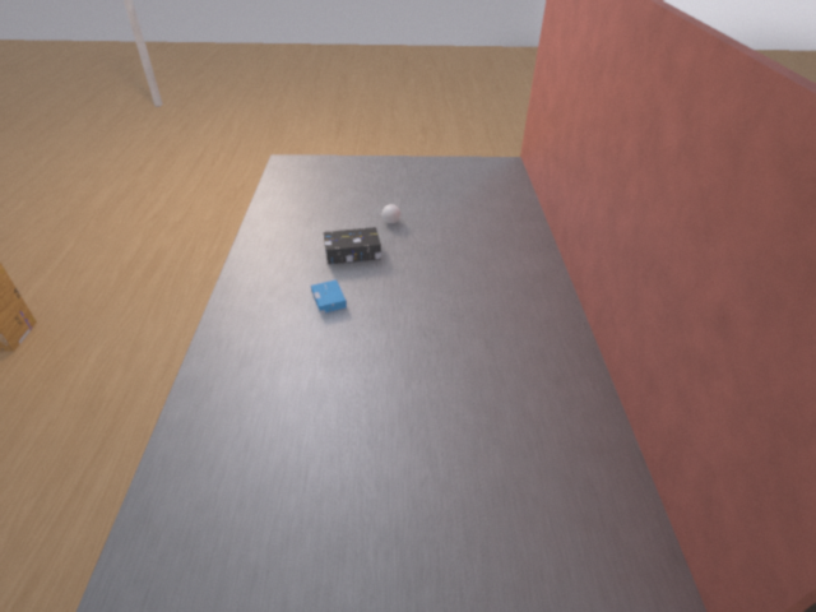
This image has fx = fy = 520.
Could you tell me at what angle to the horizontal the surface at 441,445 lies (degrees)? roughly 0 deg
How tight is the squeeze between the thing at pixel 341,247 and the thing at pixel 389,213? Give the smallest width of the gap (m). roughly 0.076m
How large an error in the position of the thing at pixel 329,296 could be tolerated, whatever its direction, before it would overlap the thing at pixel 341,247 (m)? roughly 0.090m
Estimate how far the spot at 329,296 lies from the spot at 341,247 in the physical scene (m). roughly 0.157m
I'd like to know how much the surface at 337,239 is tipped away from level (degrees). roughly 0 deg
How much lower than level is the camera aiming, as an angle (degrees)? roughly 41 deg
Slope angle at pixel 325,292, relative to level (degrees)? roughly 0 deg
